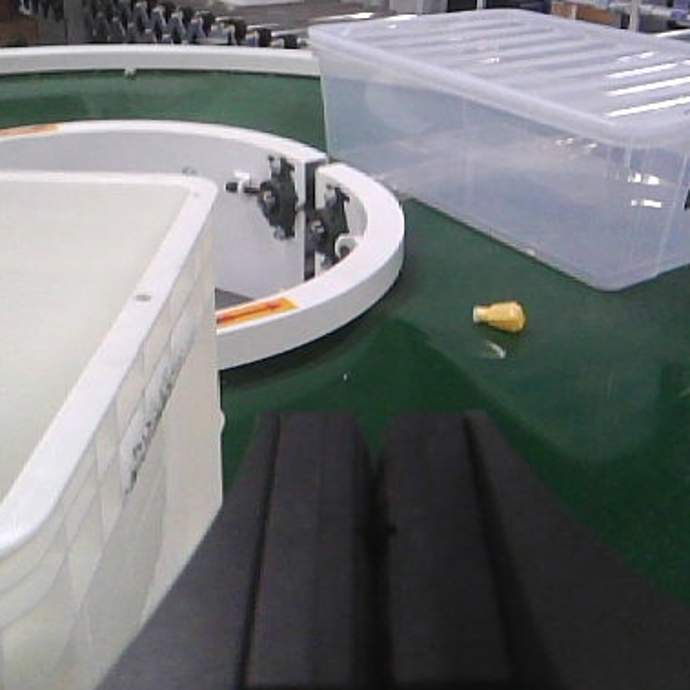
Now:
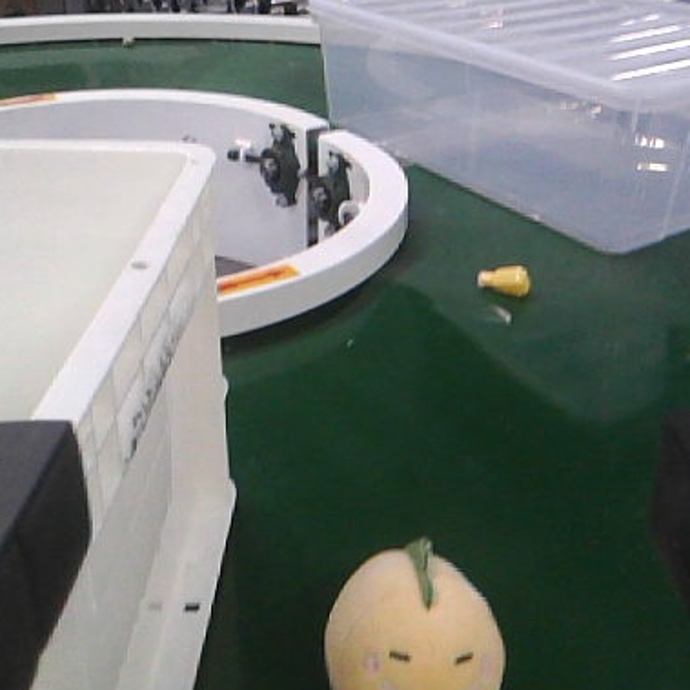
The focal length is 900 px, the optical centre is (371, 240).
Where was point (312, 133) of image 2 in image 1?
[310, 166]
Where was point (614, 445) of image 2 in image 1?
[607, 481]
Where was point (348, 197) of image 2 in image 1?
[345, 230]
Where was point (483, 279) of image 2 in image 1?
[478, 314]
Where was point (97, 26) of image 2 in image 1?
[98, 57]
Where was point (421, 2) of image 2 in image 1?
[420, 37]
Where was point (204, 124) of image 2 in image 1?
[203, 156]
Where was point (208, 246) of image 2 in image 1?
[208, 279]
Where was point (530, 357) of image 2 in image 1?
[525, 392]
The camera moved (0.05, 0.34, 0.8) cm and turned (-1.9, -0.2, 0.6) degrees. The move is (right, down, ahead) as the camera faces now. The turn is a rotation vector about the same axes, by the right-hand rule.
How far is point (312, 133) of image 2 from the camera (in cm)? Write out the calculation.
Match in image 1: (310, 166)
Lens distortion: small
With the camera's turn undone = (310, 166) rotated by (1.9, 0.2, -0.6) degrees = (312, 137)
Disparity in y = 137 - 133 = 4 px, too small to triangulate
Depth ≈ 110.0 cm
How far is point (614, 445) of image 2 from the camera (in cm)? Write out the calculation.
Match in image 1: (607, 481)
Lens distortion: small
With the camera's turn undone = (607, 481) rotated by (1.9, 0.2, -0.6) degrees = (611, 447)
Disparity in x = 611 - 614 = -3 px, too small to triangulate
Depth ≈ 59.8 cm
